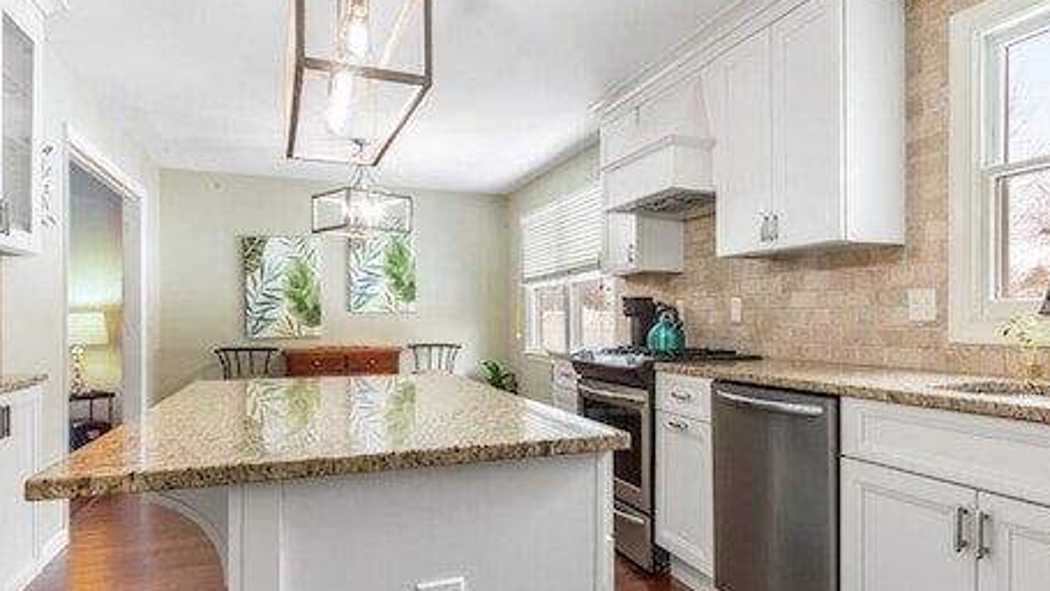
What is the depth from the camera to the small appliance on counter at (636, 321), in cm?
417.6
